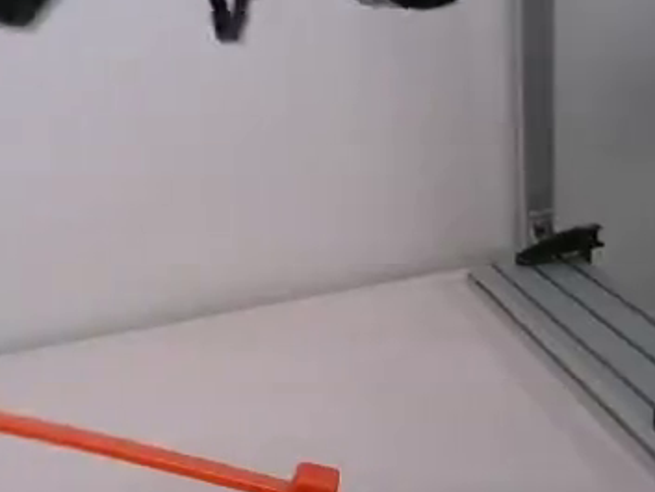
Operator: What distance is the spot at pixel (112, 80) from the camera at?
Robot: 85 centimetres
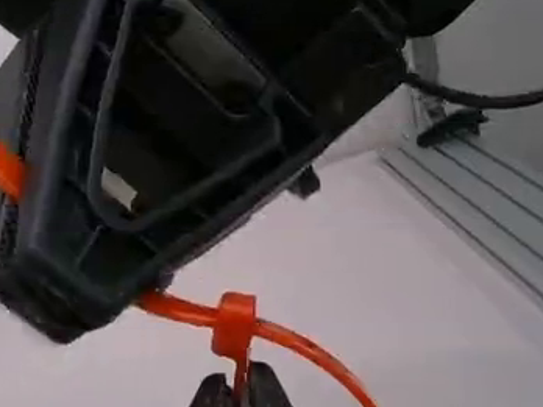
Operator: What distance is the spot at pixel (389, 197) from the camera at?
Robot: 86 centimetres
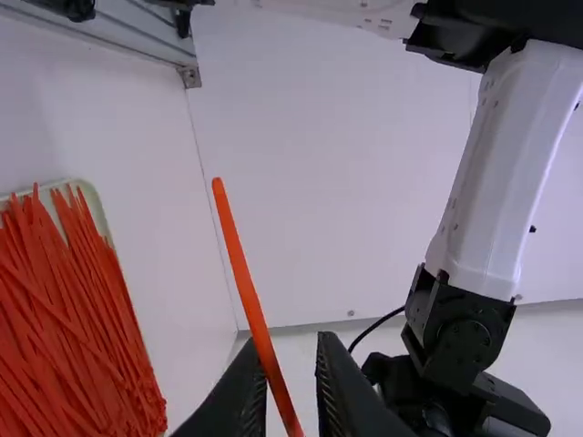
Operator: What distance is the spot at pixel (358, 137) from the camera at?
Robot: 78 centimetres
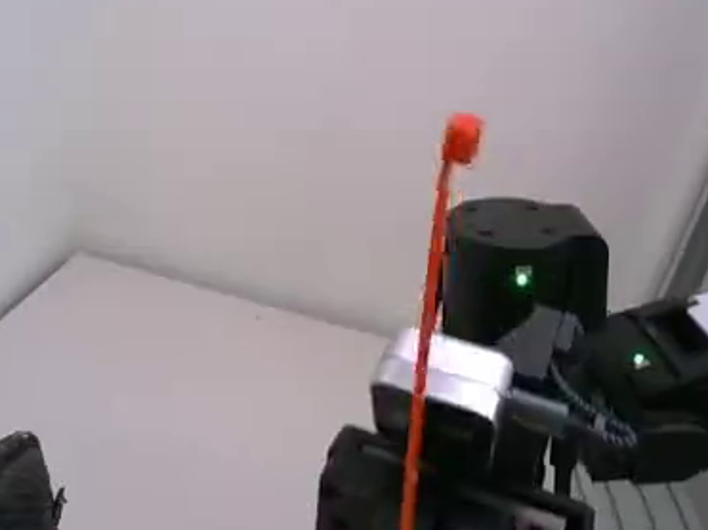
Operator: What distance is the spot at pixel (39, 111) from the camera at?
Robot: 83 centimetres
